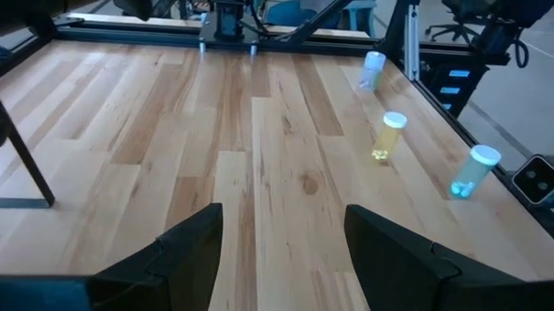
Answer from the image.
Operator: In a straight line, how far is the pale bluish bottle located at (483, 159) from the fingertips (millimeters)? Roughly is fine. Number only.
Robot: 303
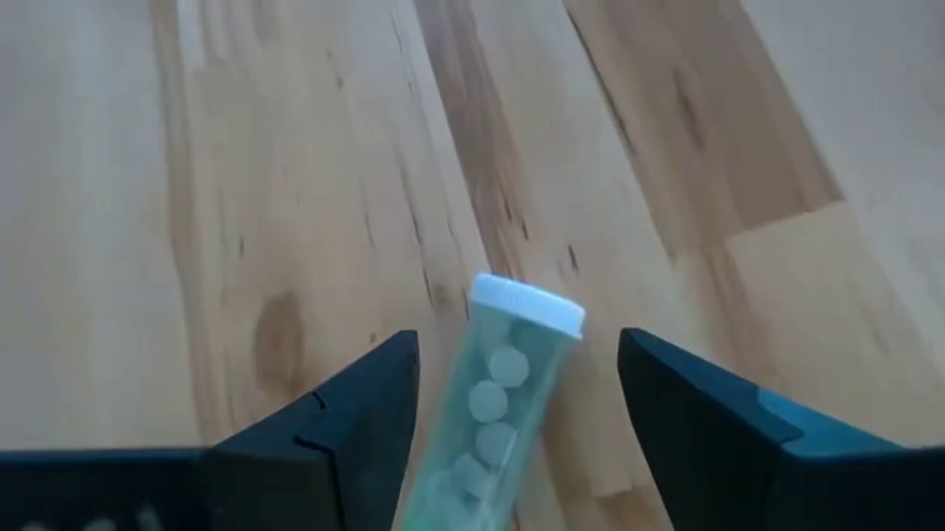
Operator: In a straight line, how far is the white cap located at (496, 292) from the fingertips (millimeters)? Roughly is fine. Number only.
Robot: 16
